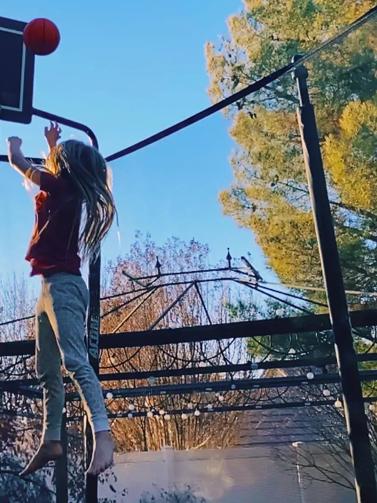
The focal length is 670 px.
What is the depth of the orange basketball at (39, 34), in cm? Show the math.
Opposite edges: (41, 18), (41, 55)
True span ≈ 12.5 cm
Apparent span = 55 - 18 = 37 px
Depth = focal length * true span / apparent span = 670 * 12.5 / 37 = 226.4 cm
